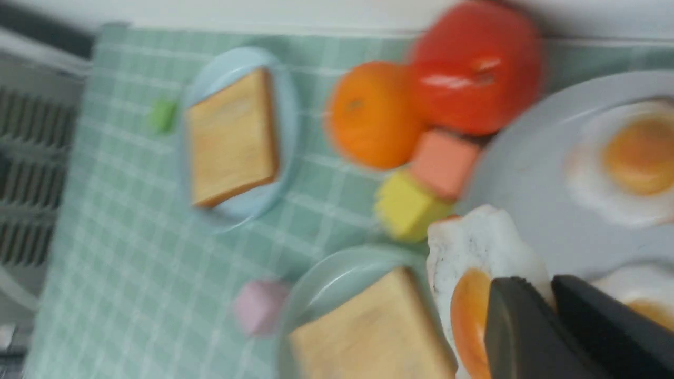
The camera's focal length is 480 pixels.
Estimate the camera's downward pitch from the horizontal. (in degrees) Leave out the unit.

48

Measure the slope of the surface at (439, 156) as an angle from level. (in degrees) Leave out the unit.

7

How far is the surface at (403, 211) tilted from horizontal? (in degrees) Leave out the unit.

5

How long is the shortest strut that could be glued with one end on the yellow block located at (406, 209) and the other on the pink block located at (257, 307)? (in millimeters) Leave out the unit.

124

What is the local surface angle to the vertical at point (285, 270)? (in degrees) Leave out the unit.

90

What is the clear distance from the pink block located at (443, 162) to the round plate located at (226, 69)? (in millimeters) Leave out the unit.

150

